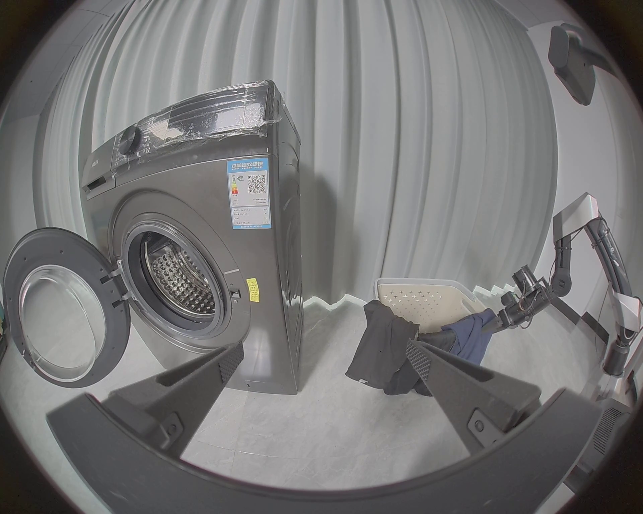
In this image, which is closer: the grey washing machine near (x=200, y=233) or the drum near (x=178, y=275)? the grey washing machine
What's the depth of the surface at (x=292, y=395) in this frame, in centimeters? 52.4 centimeters
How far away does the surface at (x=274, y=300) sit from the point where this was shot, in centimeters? 33.2 centimeters
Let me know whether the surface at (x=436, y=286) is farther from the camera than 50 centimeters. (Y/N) Y
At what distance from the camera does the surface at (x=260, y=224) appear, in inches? 10.7 inches
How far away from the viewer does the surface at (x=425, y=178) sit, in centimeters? 71.8 centimeters
